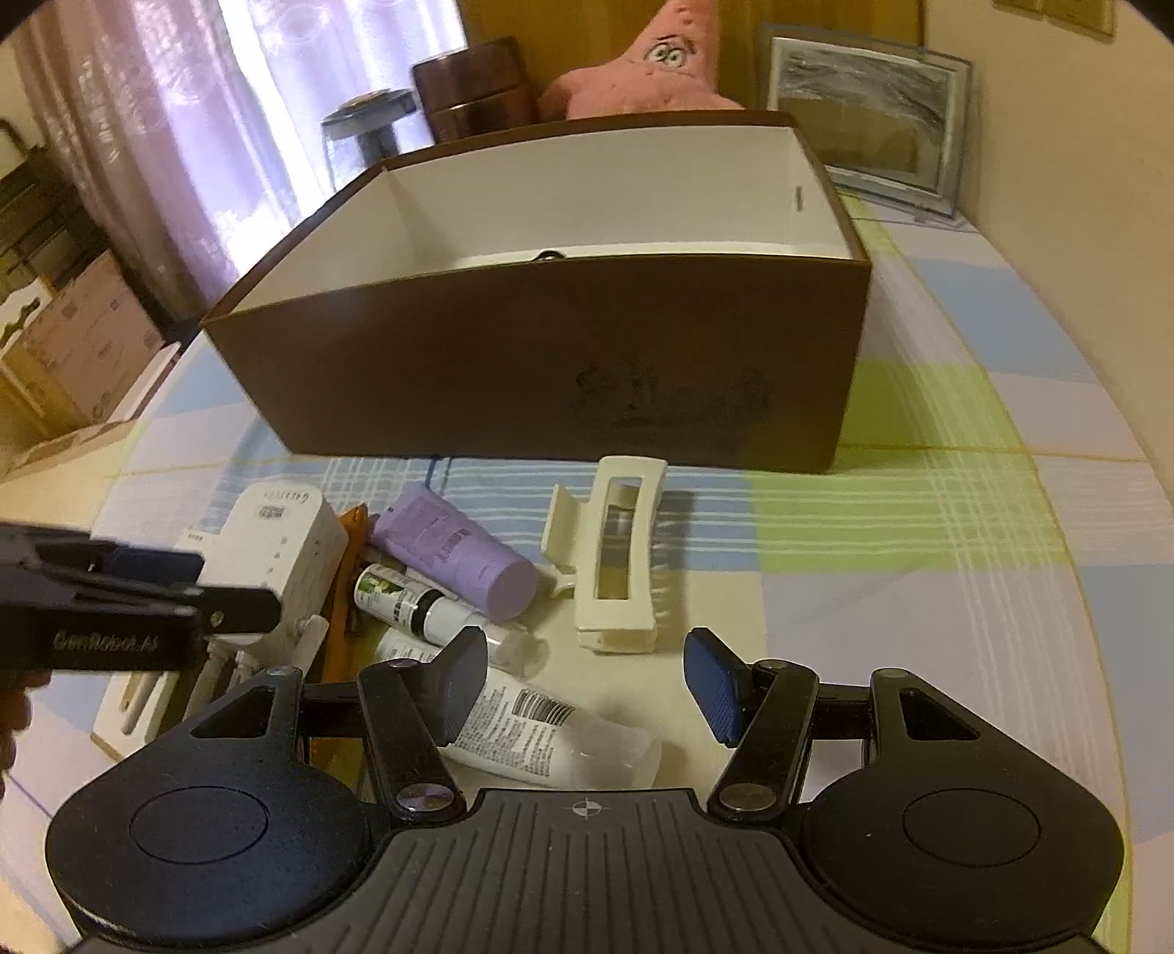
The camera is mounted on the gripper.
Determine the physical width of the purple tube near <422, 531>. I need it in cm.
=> roughly 3.1 centimetres
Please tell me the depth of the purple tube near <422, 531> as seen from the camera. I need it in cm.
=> Maybe 25.2 centimetres.
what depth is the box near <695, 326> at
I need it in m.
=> Depth: 0.204 metres.
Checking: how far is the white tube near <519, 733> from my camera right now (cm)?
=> That's 19.0 centimetres.
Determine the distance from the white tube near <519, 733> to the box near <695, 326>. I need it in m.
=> ~0.168 metres
